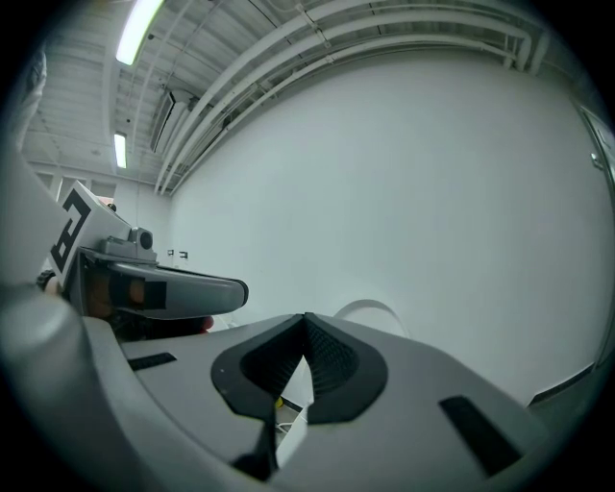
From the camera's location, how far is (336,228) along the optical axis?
26.96 inches

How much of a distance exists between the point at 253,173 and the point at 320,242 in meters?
0.816

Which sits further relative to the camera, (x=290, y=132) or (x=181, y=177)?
(x=181, y=177)

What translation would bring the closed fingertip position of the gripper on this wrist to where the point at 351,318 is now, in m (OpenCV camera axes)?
(0.186, 0.255, 0.447)

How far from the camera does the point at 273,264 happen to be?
34.63 inches

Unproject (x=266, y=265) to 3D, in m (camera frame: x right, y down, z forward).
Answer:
(-0.266, 0.136, 0.908)

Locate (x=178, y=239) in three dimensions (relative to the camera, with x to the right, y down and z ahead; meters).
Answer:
(-2.376, -0.089, 2.146)

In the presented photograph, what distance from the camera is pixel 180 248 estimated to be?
204.1 centimetres

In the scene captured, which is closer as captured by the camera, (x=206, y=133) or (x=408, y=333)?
(x=408, y=333)

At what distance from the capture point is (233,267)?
1105 millimetres

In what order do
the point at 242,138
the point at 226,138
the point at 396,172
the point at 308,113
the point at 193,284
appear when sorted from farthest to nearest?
the point at 226,138 → the point at 242,138 → the point at 308,113 → the point at 396,172 → the point at 193,284

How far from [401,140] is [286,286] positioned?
0.975 metres

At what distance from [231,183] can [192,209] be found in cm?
111.4

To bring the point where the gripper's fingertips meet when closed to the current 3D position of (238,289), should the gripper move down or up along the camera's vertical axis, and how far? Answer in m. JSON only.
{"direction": "up", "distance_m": 0.019}

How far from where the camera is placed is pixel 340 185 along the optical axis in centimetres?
68.7

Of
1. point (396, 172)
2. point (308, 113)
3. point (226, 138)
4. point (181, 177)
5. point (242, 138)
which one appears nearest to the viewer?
point (396, 172)

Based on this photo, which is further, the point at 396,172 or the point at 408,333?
the point at 396,172

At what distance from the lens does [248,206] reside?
1048 mm

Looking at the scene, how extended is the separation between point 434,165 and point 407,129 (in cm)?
23.7

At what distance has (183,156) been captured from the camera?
1.589 metres

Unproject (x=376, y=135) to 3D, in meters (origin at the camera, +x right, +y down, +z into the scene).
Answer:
(0.346, -0.553, 0.599)

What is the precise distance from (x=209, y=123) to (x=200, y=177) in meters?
0.844

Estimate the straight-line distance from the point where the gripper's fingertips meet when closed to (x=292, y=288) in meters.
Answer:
0.718

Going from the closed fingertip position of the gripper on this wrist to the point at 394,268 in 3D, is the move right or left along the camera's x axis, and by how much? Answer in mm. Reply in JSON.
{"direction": "right", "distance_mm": 363}

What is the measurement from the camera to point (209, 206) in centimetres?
143.6

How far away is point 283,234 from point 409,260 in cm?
65.7

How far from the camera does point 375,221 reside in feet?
1.959
